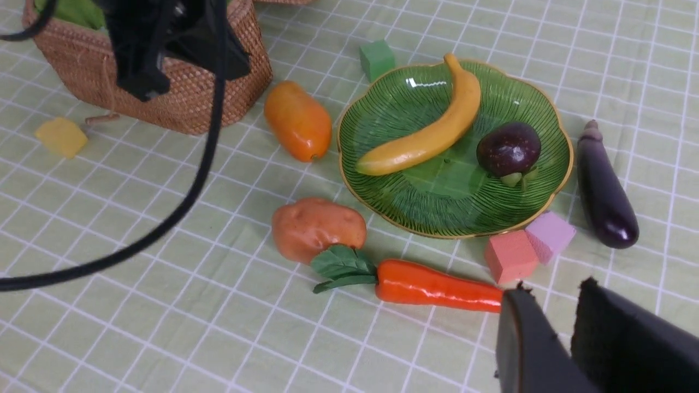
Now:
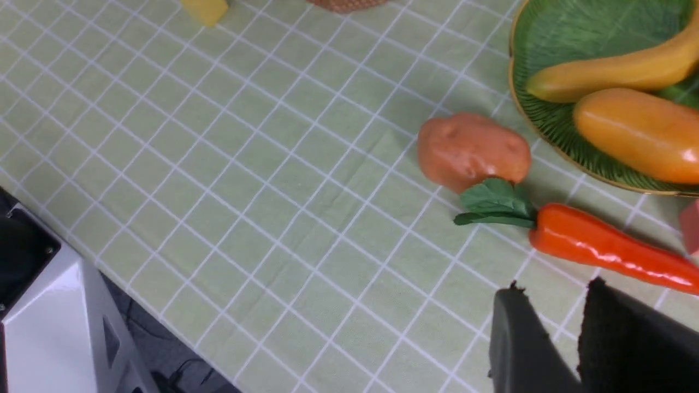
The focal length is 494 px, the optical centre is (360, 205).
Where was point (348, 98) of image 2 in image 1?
[208, 203]
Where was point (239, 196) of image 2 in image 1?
[105, 307]
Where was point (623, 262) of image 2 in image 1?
[447, 295]
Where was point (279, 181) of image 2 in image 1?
[146, 286]
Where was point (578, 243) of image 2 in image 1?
[410, 286]
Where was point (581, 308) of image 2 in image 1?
[428, 344]
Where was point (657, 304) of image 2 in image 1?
[485, 328]
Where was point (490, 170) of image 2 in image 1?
[334, 239]
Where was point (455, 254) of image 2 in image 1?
[318, 320]
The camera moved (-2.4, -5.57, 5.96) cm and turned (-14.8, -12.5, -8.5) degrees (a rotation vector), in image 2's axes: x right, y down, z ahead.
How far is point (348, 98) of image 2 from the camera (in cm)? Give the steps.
Match in image 1: (208, 203)
Lens distortion: small
Corrected for the turn = (208, 203) rotated by (14.8, 12.5, 8.5) degrees = (328, 60)
Parallax in y = 60 − 98 = -38 px
Pixels from centre = 60 − 205 = -145 px
Depth = (focal length × move down − pixels from centre × move ahead) / parallax = (494 × (-5.57) − (-145) × 5.96) / (-38) = (-2751.58 − (-864.2)) / (-38) = -1887.38 / (-38) = 49.7 cm
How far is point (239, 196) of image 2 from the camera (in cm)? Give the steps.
Match in image 1: (105, 307)
Lens distortion: small
Corrected for the turn = (105, 307) rotated by (14.8, 12.5, 8.5) degrees = (229, 147)
Parallax in y = 147 − 196 = -49 px
Pixels from centre = 147 − 205 = -58 px
Depth = (focal length × move down − pixels from centre × move ahead) / parallax = (494 × (-5.57) − (-58) × 5.96) / (-49) = (-2751.58 − (-345.68)) / (-49) = -2405.9 / (-49) = 49.1 cm
